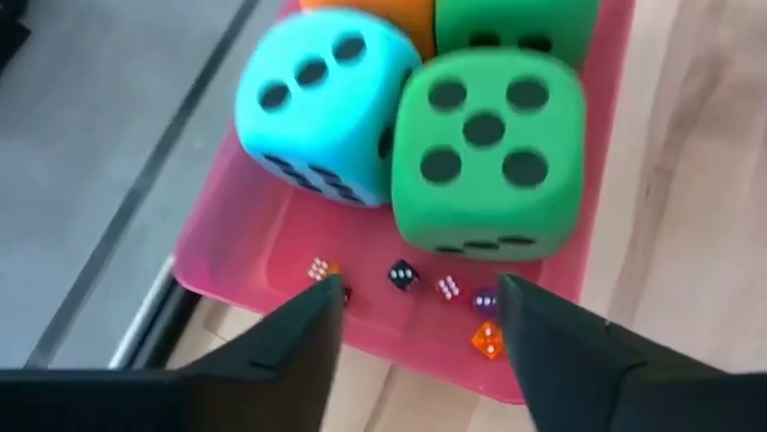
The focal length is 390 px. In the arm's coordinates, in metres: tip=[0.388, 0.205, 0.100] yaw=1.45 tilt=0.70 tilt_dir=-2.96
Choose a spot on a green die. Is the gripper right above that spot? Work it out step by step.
Green die: pixel (488, 157)
Where the gripper would land: (456, 317)
Offset right in the picture ~ 0.022 m
Offset up in the picture ~ 0.055 m
Picture right, in the arm's axes = (cos(yaw), sin(yaw)) = (cos(1.45), sin(1.45)) = (0.121, 0.993)
Picture up, in the arm's axes = (-sin(yaw), cos(yaw)) = (-0.993, 0.121)
Move = offset right * picture right + offset up * picture up = 0.022 * (0.121, 0.993) + 0.055 * (-0.993, 0.121) = (-0.052, 0.029) m
Goal = tip + move = (0.388, 0.205) + (-0.052, 0.029) = (0.336, 0.234) m
Distance to move = sqrt((-0.052)**2 + 0.029**2) = 0.060 m
Lined up (within 0.02 m)? 0.060 >= 0.02, so no
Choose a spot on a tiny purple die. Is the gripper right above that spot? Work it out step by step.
Tiny purple die: pixel (485, 298)
Where the gripper would land: (456, 317)
Offset right in the picture ~ 0.017 m
Offset up in the picture ~ 0.009 m
Picture right, in the arm's axes = (cos(yaw), sin(yaw)) = (cos(1.45), sin(1.45)) = (0.121, 0.993)
Picture up, in the arm's axes = (-sin(yaw), cos(yaw)) = (-0.993, 0.121)
Move = offset right * picture right + offset up * picture up = 0.017 * (0.121, 0.993) + 0.009 * (-0.993, 0.121) = (-0.007, 0.018) m
Goal = tip + move = (0.388, 0.205) + (-0.007, 0.018) = (0.381, 0.223) m
Distance to move = sqrt((-0.007)**2 + 0.018**2) = 0.019 m
Lined up (within 0.02 m)? 0.019 < 0.02, so yes
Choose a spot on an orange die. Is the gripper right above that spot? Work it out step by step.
Orange die: pixel (488, 336)
Where the gripper would land: (456, 317)
Offset right in the picture ~ 0.016 m
Offset up in the picture ~ -0.011 m
Picture right, in the arm's axes = (cos(yaw), sin(yaw)) = (cos(1.45), sin(1.45)) = (0.121, 0.993)
Picture up, in the arm's axes = (-sin(yaw), cos(yaw)) = (-0.993, 0.121)
Move = offset right * picture right + offset up * picture up = 0.016 * (0.121, 0.993) + (-0.011) * (-0.993, 0.121) = (0.013, 0.015) m
Goal = tip + move = (0.388, 0.205) + (0.013, 0.015) = (0.401, 0.220) m
Distance to move = sqrt(0.013**2 + 0.015**2) = 0.01985 m
Lined up (within 0.02 m)? 0.01985 < 0.02, so yes
